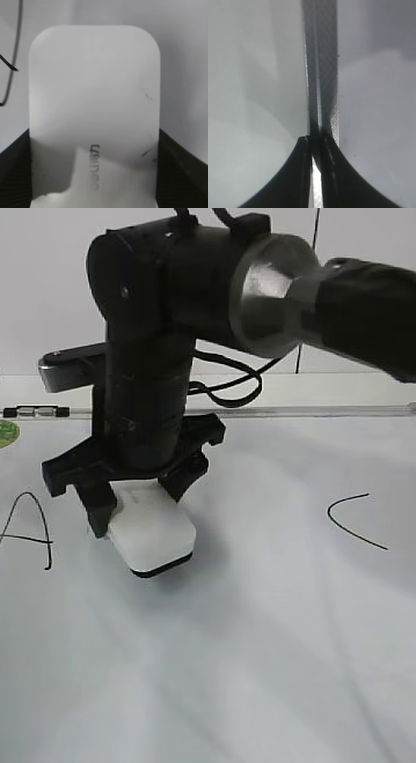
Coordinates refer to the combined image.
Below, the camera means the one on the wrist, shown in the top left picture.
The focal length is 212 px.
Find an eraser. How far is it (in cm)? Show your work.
Location: (94, 96)
Edges: (29, 116), (159, 116)
Apparent span = 159 − 29 = 130 px
Actual span ≈ 6.0 cm
Distance = focal length × actual span ÷ apparent span = 212 × 6.0 ÷ 130 = 9.8 cm
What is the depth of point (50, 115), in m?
0.099
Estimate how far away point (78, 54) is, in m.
0.097
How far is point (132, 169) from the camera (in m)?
0.100
